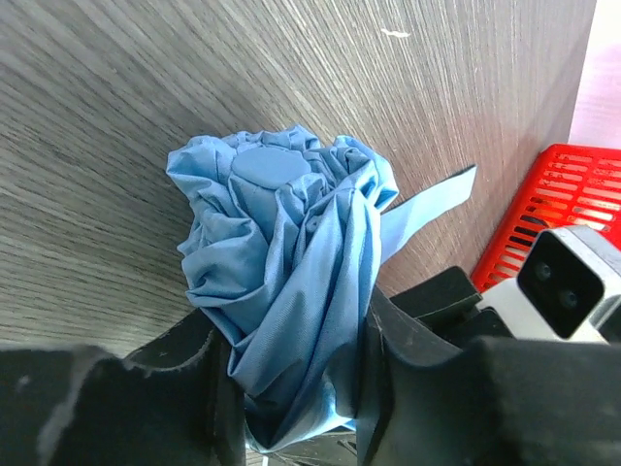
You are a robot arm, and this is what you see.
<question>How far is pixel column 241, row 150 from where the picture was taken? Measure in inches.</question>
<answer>4.3 in</answer>
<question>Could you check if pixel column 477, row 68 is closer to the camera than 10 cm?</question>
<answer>no</answer>
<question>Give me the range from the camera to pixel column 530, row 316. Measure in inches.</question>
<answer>7.2 in</answer>
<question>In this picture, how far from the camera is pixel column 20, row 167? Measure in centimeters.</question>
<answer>8.9 cm</answer>
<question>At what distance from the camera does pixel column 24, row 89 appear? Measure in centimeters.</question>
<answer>8.4 cm</answer>
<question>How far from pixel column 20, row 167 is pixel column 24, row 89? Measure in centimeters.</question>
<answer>1.8 cm</answer>
